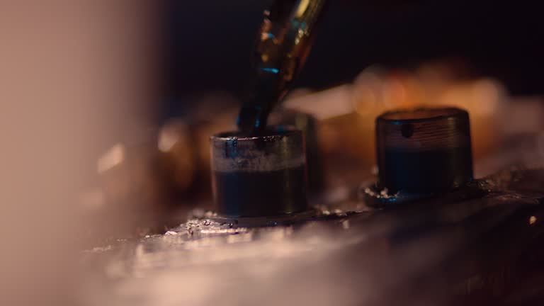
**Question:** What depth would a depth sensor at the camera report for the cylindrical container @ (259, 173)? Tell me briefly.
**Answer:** Somewhere near 10.5 centimeters.

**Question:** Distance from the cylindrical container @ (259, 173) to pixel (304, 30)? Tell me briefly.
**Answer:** approx 1.9 centimeters

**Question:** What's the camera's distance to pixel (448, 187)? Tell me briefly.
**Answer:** 10.4 centimeters from the camera.

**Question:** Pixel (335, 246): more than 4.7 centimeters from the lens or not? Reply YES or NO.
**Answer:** YES.

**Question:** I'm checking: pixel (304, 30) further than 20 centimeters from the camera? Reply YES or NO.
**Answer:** NO.

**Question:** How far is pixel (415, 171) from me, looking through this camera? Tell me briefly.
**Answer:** Somewhere near 10.5 centimeters.

